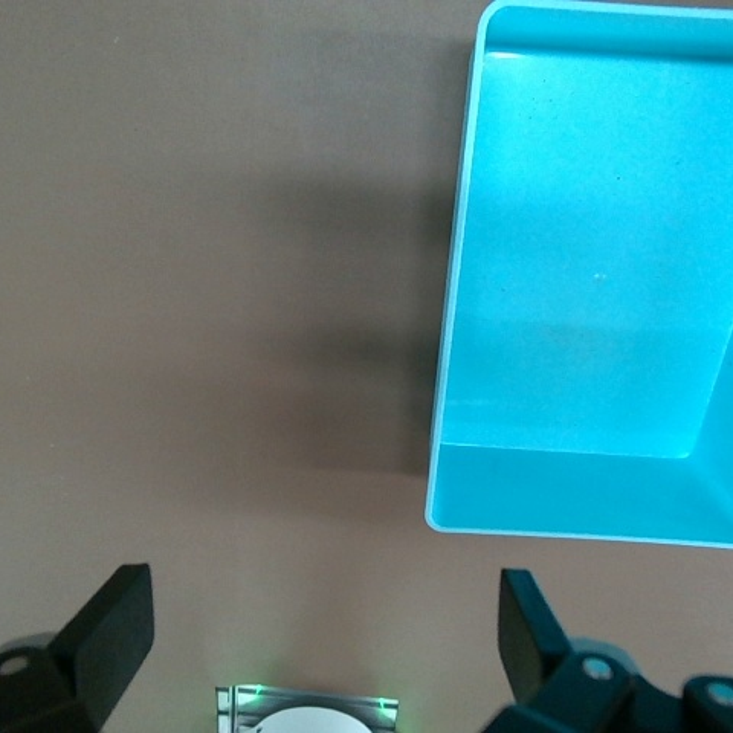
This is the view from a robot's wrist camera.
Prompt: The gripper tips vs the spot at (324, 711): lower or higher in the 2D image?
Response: higher

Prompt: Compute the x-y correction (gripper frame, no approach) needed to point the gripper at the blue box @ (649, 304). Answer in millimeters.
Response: right 226 millimetres, then up 75 millimetres

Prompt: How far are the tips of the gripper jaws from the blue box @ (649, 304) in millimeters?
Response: 377 millimetres

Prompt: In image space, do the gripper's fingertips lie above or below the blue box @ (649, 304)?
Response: below

